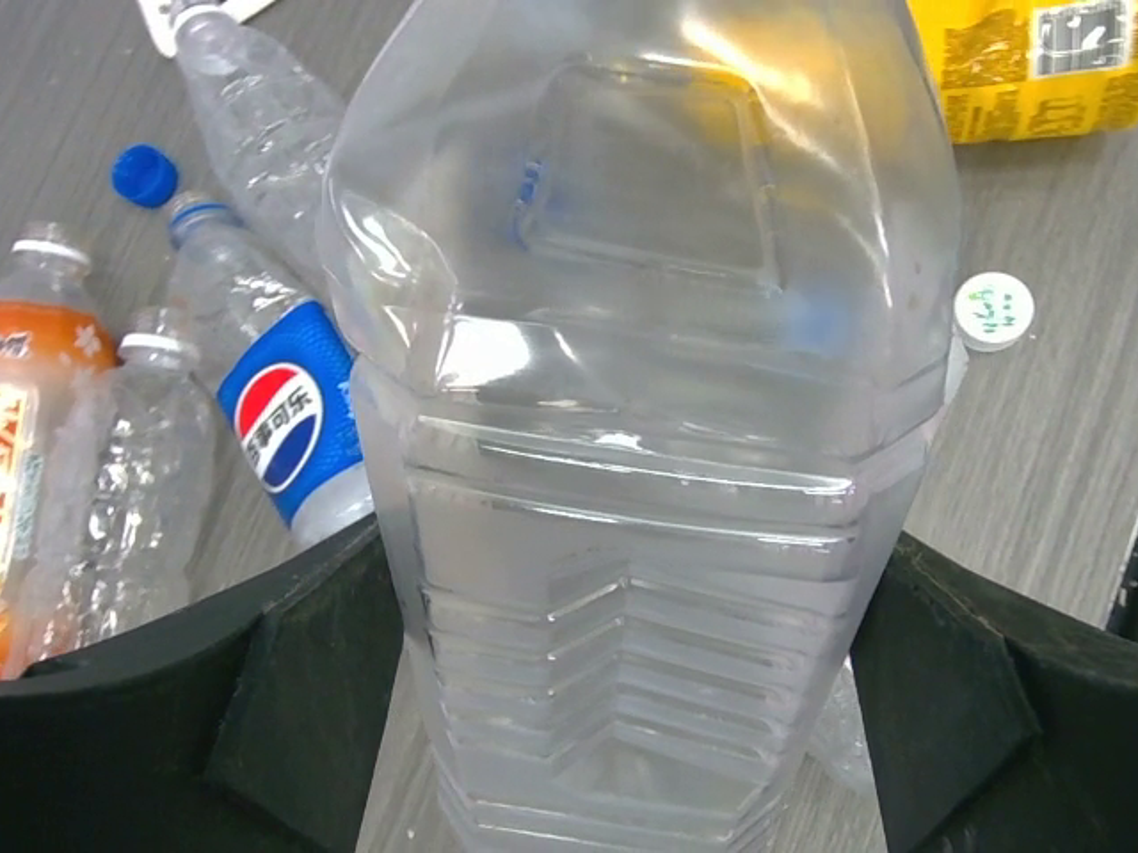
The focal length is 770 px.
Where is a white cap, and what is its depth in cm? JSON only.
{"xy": [993, 301], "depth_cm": 30.0}
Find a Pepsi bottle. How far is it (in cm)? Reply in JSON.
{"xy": [276, 359], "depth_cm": 31.6}
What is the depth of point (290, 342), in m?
0.315
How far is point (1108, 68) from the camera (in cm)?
26.4
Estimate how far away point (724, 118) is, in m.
0.086
